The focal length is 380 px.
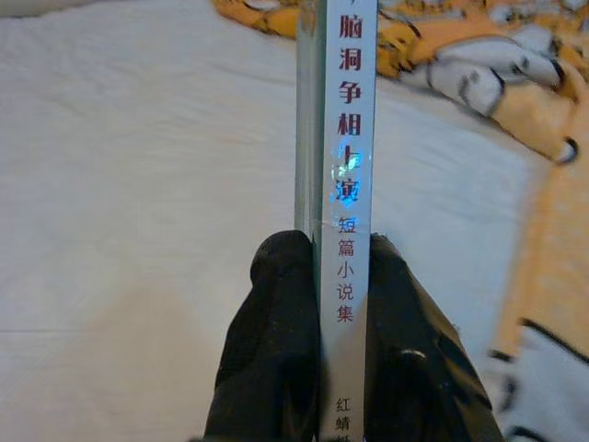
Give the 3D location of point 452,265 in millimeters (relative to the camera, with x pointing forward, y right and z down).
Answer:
(336, 138, 38)

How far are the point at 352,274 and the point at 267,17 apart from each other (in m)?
0.797

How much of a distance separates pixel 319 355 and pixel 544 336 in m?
0.283

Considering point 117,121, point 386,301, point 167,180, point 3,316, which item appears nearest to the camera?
point 386,301

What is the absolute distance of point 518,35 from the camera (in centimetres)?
49.3

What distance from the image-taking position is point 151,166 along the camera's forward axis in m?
0.471

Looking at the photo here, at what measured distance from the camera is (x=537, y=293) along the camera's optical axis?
0.294 m

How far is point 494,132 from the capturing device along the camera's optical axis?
456 mm

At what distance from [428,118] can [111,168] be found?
1.364 feet

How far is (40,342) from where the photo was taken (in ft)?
1.022

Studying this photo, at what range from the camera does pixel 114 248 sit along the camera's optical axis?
0.378 meters

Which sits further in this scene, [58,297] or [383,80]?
[383,80]

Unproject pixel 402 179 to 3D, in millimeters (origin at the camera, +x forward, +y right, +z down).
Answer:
(419, 116, -49)

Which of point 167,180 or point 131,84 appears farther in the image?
point 131,84

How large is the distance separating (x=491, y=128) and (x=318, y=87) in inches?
18.22

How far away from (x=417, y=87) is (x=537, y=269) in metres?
0.338

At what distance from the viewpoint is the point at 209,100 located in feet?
1.890

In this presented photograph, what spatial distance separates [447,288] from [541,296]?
0.225ft

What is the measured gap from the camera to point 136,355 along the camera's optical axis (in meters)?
0.300

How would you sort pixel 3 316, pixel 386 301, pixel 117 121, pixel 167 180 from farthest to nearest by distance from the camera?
pixel 117 121 > pixel 167 180 > pixel 3 316 > pixel 386 301

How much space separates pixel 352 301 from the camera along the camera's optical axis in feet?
0.225

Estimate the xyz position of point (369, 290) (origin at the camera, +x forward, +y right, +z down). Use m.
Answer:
(0.070, 0.013, 0.013)

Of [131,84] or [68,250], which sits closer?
[68,250]
